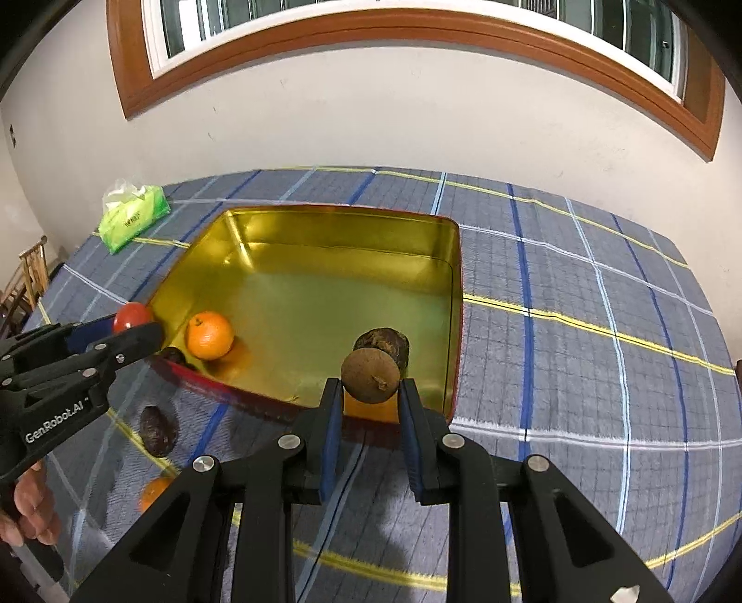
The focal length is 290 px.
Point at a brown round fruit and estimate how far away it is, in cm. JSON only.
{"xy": [369, 373], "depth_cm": 11.3}
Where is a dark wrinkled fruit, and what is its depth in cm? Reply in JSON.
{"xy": [158, 432], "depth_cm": 14.5}
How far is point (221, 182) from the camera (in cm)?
43.5
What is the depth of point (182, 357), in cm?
19.8
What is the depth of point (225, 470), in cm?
6.5
